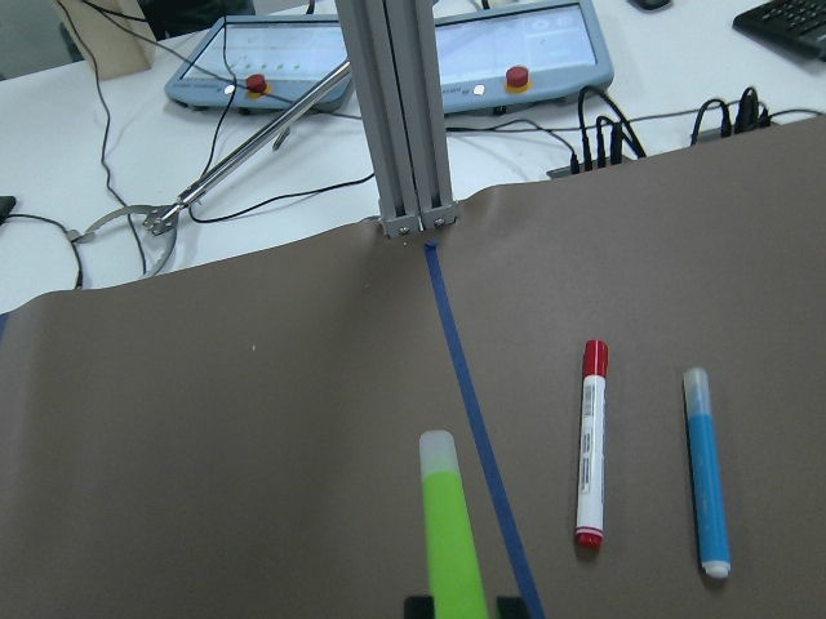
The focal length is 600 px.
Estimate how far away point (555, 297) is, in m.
0.48
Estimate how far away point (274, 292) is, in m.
0.53
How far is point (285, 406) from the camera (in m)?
0.45
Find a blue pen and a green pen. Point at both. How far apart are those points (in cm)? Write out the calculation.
Blue pen: pixel (715, 557), depth ≈ 34.2 cm
Green pen: pixel (454, 577), depth ≈ 17.1 cm
Offset in the image plane ≈ 17.5 cm
Depth offset = 34.2 − 17.1 = 17.1 cm
Distance = √(offset in the image plane² + depth offset²) = √(17.5² + 17.1²) = 24.5 cm
